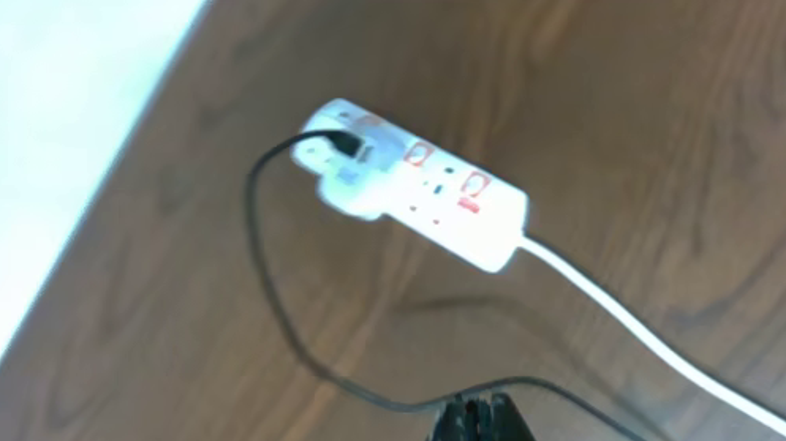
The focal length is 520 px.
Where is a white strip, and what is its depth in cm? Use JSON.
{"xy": [710, 384], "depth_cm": 35.0}
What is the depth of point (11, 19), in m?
0.402
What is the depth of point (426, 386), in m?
0.406
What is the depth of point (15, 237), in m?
0.484
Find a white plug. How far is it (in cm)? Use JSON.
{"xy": [400, 179], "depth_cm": 40.6}
